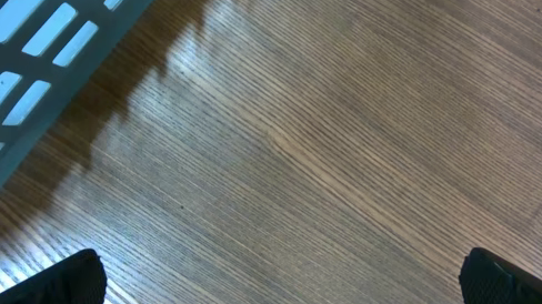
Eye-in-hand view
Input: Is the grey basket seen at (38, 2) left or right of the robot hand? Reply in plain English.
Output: To center on the grey basket, the arm must translate left.
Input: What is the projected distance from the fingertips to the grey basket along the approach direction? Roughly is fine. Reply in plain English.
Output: For the fingertips to be even with the grey basket, the arm must advance 8 centimetres.
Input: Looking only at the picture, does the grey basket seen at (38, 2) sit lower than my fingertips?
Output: No.
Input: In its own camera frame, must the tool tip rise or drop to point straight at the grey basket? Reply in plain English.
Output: To be aimed dead at the grey basket, I should move in my camera view up.
